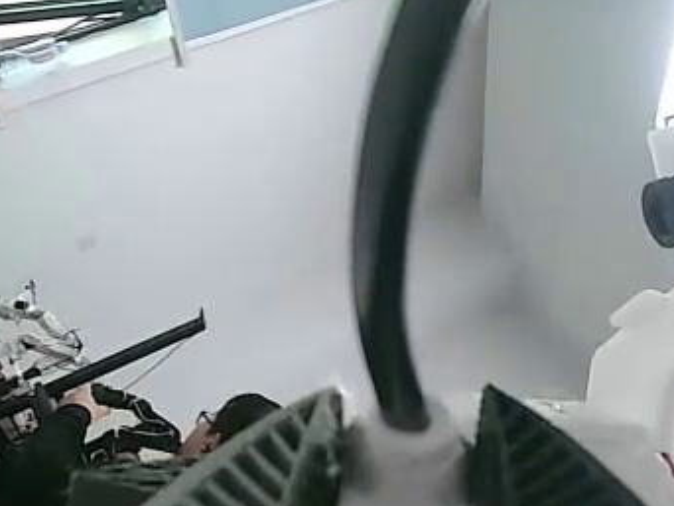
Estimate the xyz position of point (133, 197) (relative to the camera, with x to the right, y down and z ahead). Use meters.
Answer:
(-0.527, -0.144, 2.361)

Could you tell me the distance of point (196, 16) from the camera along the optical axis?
2061 millimetres

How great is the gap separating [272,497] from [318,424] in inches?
0.64

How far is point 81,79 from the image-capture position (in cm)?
211.3

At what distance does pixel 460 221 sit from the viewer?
270.8cm

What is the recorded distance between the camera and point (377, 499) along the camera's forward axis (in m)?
0.119

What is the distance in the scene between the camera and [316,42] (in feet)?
7.467

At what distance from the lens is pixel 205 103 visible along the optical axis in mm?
2273

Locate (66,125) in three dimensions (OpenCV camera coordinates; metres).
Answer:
(-0.640, -0.305, 2.166)

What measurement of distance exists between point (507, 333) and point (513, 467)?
9.012ft

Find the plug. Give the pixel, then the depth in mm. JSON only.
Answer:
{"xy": [416, 481], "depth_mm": 118}

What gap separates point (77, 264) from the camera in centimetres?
241.8

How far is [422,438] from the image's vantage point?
117 millimetres
